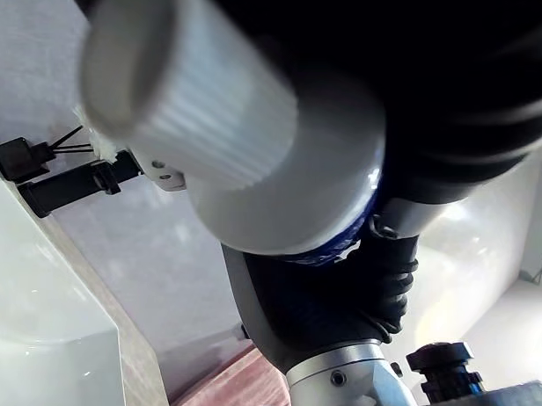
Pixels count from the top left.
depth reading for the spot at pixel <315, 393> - 9.1 cm.
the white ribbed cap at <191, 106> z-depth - 5.1 cm.
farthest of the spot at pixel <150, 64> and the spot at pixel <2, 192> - The spot at pixel <2, 192>.
